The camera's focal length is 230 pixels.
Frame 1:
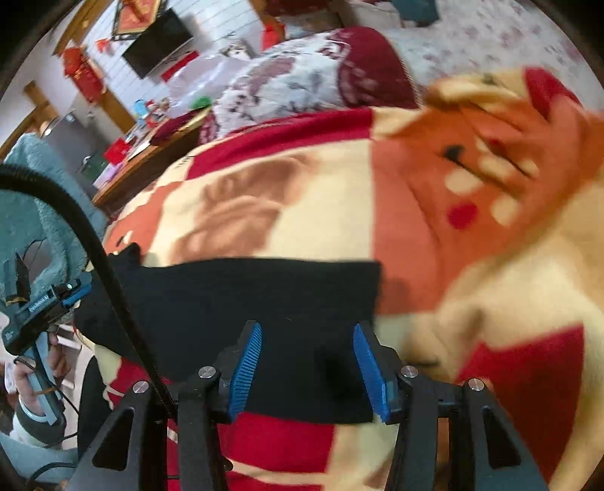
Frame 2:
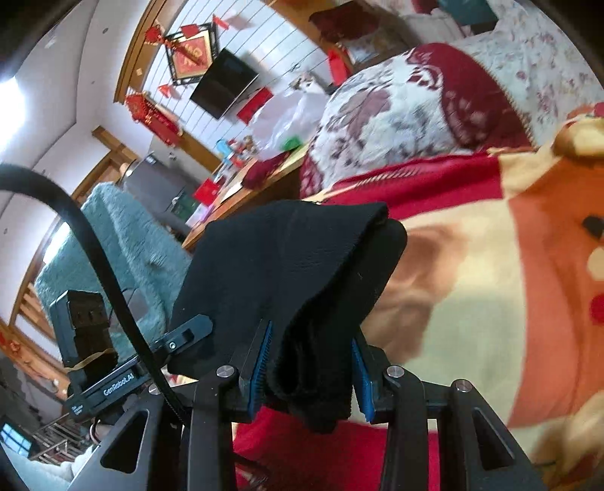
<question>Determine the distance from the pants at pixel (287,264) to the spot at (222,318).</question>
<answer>2.7 in</answer>
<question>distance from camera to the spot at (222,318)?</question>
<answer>6.3 in</answer>
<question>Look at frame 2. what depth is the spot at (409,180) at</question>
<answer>11.0 in</answer>
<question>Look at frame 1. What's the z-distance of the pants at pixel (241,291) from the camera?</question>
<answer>7.4 in</answer>
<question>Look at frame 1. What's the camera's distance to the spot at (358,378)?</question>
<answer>5.3 in</answer>
